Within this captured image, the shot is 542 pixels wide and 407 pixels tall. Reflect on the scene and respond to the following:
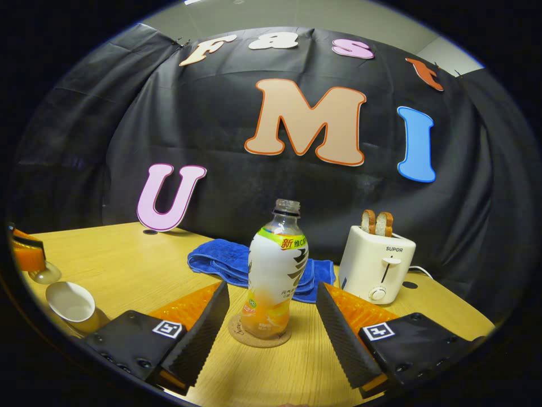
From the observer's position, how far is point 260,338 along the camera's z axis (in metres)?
0.169

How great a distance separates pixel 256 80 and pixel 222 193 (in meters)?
0.467

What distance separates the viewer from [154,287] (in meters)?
0.238

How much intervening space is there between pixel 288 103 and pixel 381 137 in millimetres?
296

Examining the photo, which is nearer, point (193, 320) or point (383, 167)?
point (193, 320)

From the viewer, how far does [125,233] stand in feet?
1.492

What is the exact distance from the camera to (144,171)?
22.99 inches

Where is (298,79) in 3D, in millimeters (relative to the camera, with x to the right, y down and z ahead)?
(86, -470, 466)

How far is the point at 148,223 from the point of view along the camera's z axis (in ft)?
1.846

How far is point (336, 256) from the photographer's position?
0.482 meters

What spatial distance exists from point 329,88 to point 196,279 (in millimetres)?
681

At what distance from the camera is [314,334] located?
18.9 centimetres

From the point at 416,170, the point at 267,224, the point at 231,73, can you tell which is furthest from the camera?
the point at 231,73

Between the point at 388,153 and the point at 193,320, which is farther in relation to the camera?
the point at 388,153

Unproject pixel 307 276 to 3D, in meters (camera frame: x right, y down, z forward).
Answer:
(0.078, 0.177, 0.353)

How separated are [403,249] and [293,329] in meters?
0.227

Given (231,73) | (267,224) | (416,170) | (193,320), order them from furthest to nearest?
(231,73) → (416,170) → (267,224) → (193,320)

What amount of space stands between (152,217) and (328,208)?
605mm

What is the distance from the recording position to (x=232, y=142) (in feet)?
1.761

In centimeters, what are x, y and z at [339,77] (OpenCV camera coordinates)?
(22.0, -48.2, 43.2)

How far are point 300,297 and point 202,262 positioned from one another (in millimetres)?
220

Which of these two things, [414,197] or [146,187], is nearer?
[414,197]

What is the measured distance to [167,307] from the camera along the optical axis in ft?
0.275
